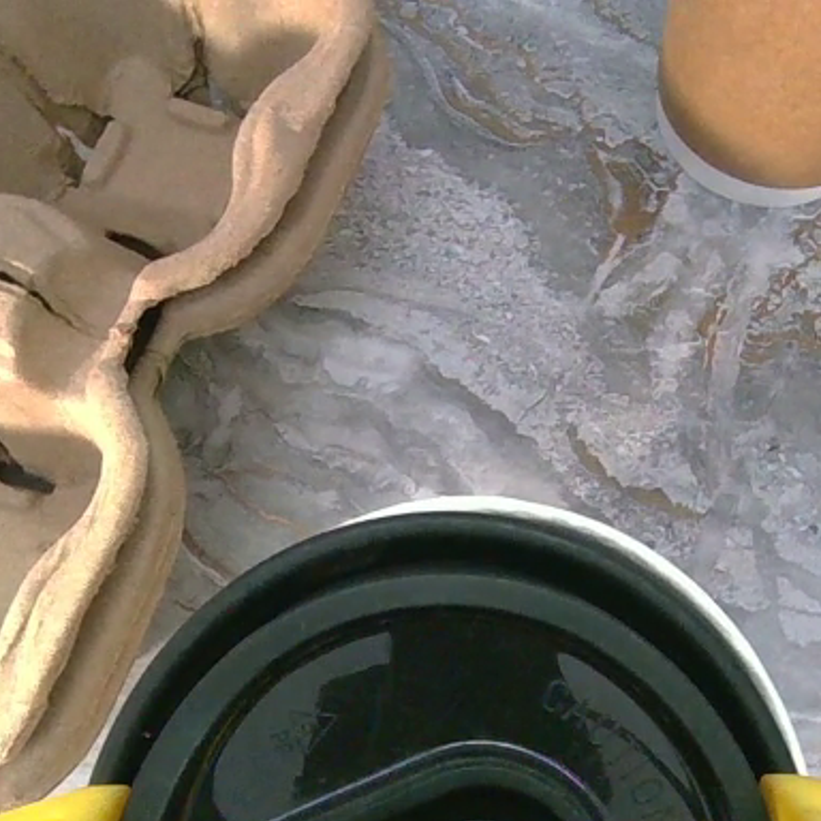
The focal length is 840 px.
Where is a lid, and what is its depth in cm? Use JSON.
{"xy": [443, 766], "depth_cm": 8.5}
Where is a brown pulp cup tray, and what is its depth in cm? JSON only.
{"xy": [97, 180], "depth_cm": 21.5}
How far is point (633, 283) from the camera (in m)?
0.22
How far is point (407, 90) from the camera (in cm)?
23.7
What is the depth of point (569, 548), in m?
0.10
